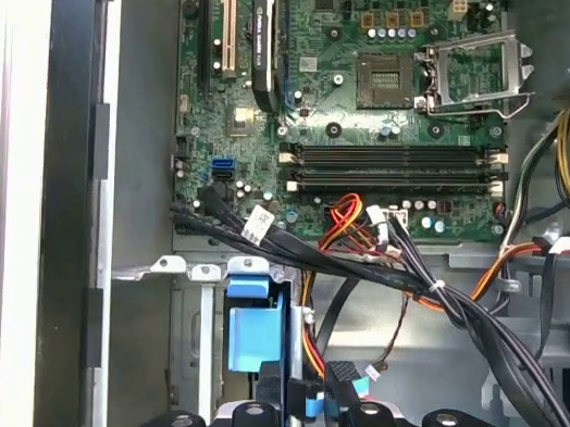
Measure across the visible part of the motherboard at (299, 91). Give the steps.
Actual span ≈ 23.0 cm
Endpoints: (178, 88), (494, 96)
Apparent span = √((494 − 178)² + (96 − 88)²) = 316 px
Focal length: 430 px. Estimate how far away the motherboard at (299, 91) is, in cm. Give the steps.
Distance = focal length × actual span / apparent span = 430 × 23.0 / 316 = 31.3 cm
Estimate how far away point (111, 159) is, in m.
0.18
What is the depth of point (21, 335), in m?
0.35
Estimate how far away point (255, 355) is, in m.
0.18
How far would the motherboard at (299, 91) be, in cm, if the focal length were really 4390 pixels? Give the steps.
Distance = focal length × actual span / apparent span = 4390 × 23.0 / 316 = 319.5 cm
